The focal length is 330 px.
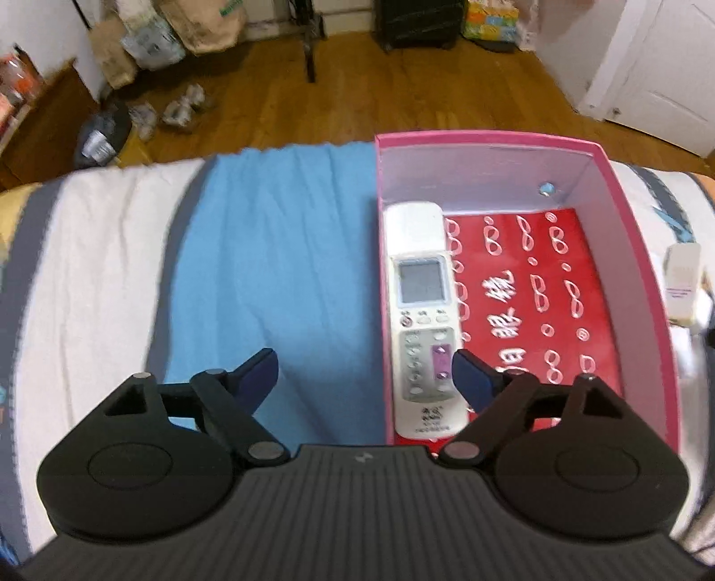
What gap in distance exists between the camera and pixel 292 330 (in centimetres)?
29.1

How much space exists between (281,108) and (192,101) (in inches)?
14.26

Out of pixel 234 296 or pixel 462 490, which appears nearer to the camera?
pixel 462 490

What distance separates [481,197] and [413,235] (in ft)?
0.273

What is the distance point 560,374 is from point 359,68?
1261 millimetres

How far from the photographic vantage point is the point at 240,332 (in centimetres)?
29.3

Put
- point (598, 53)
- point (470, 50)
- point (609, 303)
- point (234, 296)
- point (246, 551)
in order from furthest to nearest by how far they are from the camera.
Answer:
point (470, 50) > point (598, 53) > point (234, 296) > point (609, 303) > point (246, 551)

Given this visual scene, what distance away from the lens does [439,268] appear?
26.0 centimetres

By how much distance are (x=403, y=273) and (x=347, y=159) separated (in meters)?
0.182

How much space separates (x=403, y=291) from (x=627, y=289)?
191 mm

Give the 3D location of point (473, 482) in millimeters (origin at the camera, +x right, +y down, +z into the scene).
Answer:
(20, 37, 50)

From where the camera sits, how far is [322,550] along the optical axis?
0.036 m

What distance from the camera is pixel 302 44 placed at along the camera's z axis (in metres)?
1.208

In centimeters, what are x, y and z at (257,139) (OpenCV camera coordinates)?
(-32.7, -43.5, 97.5)

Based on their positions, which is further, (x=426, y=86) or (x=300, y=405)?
(x=426, y=86)

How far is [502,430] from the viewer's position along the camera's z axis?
0.064 metres

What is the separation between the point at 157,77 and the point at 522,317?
1.752 meters

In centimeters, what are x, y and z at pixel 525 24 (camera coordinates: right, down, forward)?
(76.4, -116.2, 107.4)

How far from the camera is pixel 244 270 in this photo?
319 millimetres

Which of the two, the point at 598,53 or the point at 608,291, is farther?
the point at 598,53

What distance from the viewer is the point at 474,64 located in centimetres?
113.7

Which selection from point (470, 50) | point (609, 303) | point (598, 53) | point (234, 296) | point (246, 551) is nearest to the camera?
point (246, 551)

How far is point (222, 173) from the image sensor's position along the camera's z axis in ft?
1.245
